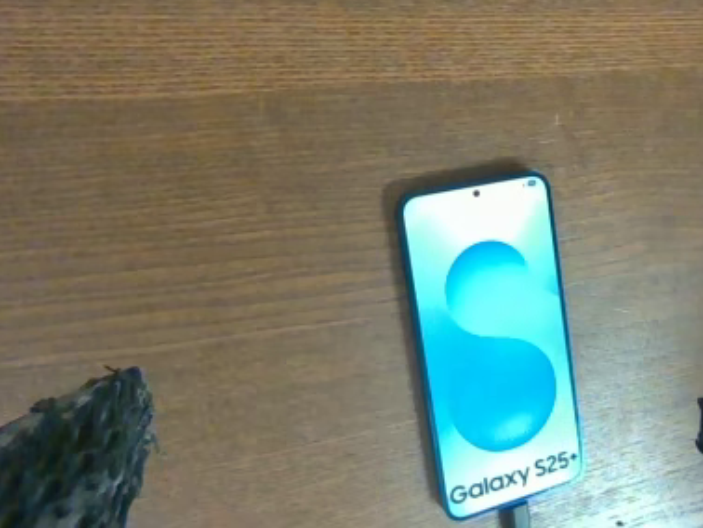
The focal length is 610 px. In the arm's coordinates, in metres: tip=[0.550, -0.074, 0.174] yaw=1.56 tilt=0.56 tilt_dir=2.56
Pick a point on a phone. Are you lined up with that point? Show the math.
Phone: at (475, 227)
Spot straight below the gripper: (302, 271)
Gap right in the picture ≈ 0.078 m
Gap up in the picture ≈ 0.019 m
Picture right, in the arm's axes = (cos(yaw), sin(yaw)) = (cos(1.56), sin(1.56)) = (0.011, 1.000)
Picture up, in the arm's axes = (-sin(yaw), cos(yaw)) = (-1.000, 0.011)
Move = gap right * picture right + gap up * picture up = 0.078 * (0.011, 1.000) + 0.019 * (-1.000, 0.011) = (-0.018, 0.078) m
Target = tip + move = (0.550, -0.074) + (-0.018, 0.078) = (0.532, 0.004) m
Length of the move = sqrt((-0.018)^2 + 0.078^2) = 0.080 m
Lined up (within 0.02 m)? 0.080 >= 0.02, so no
